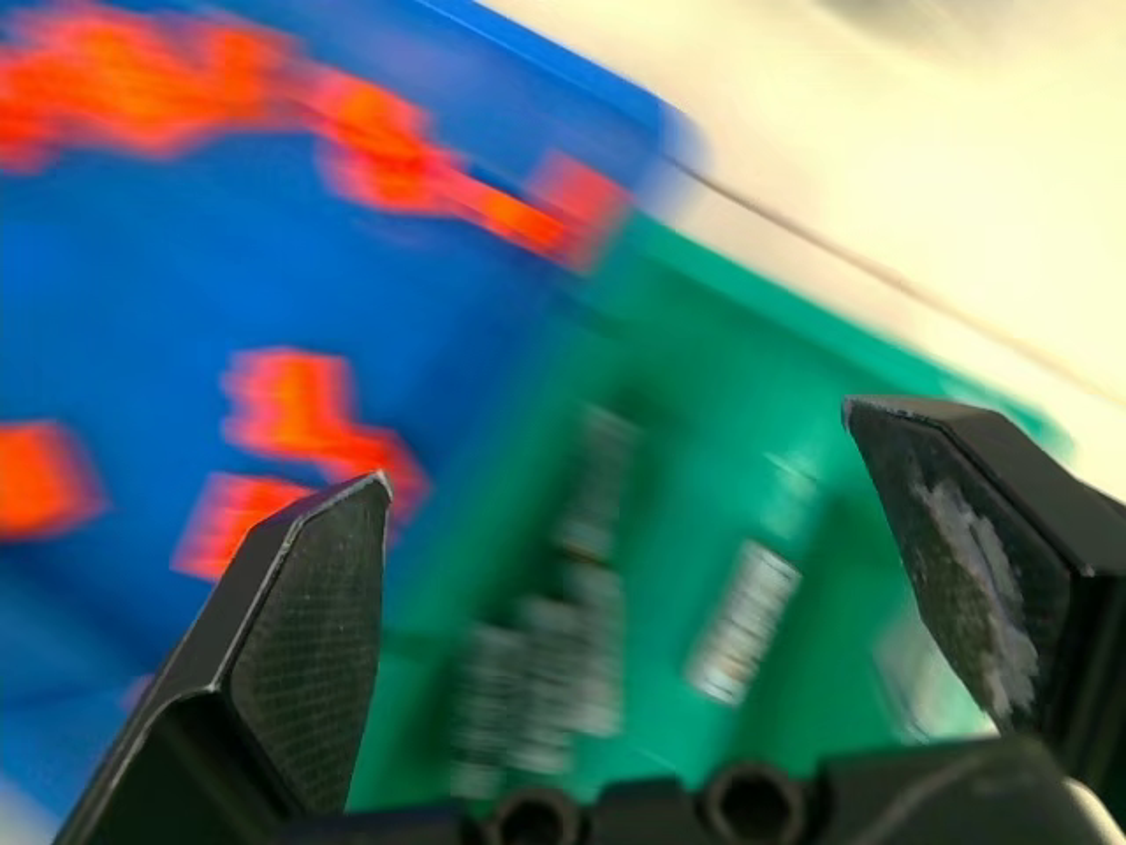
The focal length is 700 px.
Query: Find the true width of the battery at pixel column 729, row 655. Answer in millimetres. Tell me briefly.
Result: 18 mm or so.
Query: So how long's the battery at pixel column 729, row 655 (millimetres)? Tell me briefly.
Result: Approximately 48 mm.
